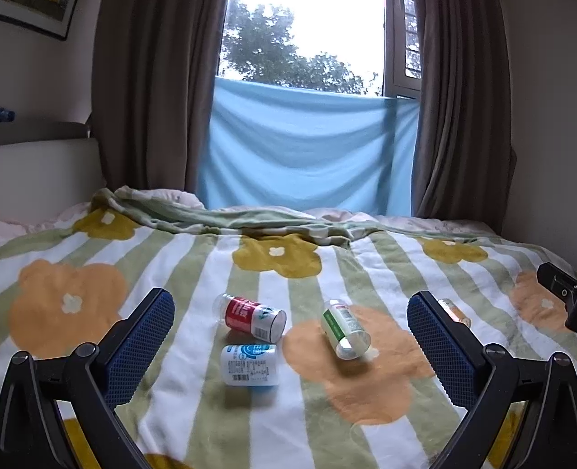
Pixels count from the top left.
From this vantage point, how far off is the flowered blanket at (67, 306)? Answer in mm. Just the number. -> 376
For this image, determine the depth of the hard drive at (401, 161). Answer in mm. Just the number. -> not in the image
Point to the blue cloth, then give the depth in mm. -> (306, 148), 1255 millimeters
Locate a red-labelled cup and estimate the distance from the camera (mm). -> (253, 316), 426 millimeters
